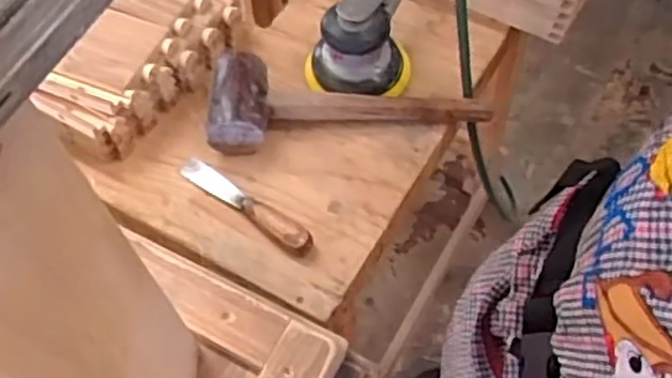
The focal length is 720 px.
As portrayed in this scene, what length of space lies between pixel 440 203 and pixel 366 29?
967mm

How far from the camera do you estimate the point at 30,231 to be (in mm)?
302

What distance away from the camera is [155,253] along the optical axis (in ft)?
2.110

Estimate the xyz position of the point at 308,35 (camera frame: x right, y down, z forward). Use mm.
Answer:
(-34, -186, 870)

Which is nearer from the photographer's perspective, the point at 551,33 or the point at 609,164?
the point at 609,164

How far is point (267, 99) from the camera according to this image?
0.769 m

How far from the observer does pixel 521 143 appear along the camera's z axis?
5.938ft

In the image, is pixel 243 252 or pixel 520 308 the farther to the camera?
pixel 243 252

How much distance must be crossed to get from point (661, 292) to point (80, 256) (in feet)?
0.868

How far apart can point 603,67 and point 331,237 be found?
143.6cm

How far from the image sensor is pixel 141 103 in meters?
0.763

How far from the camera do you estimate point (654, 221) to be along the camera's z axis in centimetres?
28.1

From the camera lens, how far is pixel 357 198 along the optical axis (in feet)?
2.436

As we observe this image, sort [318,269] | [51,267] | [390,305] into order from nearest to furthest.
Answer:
[51,267], [318,269], [390,305]

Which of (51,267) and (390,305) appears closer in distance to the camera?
(51,267)

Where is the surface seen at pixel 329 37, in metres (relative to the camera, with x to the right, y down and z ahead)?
(-0.007, -0.163, 0.772)

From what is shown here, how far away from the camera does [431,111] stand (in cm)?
78.0

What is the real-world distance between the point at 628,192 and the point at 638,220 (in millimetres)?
20

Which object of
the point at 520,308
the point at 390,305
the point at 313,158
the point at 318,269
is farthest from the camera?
the point at 390,305

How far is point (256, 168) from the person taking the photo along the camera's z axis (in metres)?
0.767

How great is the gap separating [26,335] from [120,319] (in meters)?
0.115

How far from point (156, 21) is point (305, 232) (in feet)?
0.963

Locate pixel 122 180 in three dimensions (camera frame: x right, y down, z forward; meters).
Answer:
(-0.229, -0.009, 0.771)
